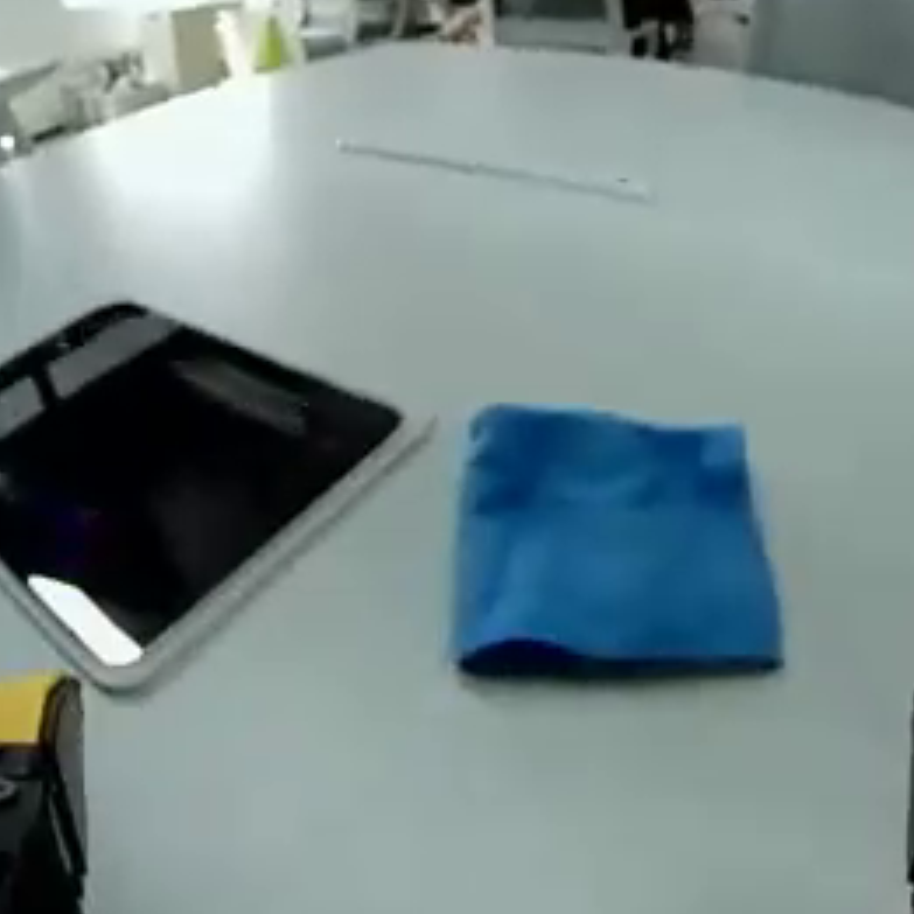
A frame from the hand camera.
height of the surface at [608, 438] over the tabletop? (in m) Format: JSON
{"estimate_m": 0.020}

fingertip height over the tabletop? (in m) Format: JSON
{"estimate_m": 0.068}

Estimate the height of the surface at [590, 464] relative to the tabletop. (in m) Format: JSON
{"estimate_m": 0.017}

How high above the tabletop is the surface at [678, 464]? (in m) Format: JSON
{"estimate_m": 0.017}

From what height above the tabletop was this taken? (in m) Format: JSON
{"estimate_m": 0.183}

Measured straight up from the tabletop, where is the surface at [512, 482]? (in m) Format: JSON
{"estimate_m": 0.018}

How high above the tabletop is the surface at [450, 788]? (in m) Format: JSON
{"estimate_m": 0.000}

